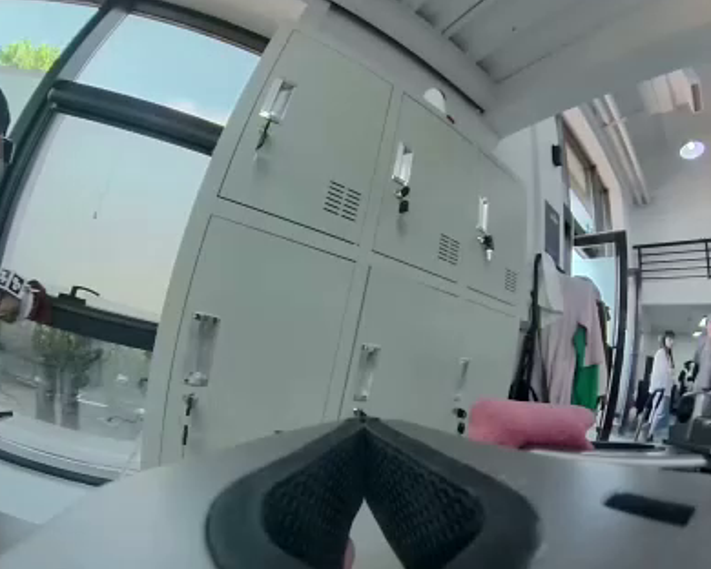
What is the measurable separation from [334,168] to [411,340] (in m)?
0.38

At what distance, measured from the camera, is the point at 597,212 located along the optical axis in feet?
12.56

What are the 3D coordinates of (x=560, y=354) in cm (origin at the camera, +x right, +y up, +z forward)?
(105.3, -35.9, 120.3)

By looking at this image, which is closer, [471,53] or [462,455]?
[462,455]

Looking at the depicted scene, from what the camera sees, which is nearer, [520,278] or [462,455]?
[462,455]

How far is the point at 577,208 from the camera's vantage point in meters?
3.27

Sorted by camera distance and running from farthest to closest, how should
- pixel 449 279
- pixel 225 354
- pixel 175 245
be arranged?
1. pixel 175 245
2. pixel 449 279
3. pixel 225 354

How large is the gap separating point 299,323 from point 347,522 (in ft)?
1.25

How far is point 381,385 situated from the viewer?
1.744 feet

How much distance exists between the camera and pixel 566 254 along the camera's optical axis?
2.08 metres

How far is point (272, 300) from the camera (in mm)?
433

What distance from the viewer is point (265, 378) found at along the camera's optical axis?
1.380 ft

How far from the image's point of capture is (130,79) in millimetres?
845

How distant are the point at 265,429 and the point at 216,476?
0.41 meters

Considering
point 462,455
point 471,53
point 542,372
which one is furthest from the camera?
point 471,53

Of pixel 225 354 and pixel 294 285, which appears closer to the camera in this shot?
pixel 225 354

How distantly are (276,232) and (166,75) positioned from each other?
1224mm

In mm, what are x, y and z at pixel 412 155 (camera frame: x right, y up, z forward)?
(134, 301, 603)

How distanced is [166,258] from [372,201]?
0.87 m

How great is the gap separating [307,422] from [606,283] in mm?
4344

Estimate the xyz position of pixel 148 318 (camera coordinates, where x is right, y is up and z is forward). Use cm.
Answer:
(-78.4, -12.7, 89.9)

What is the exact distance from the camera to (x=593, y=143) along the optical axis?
3.39 metres

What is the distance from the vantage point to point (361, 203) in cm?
52.7
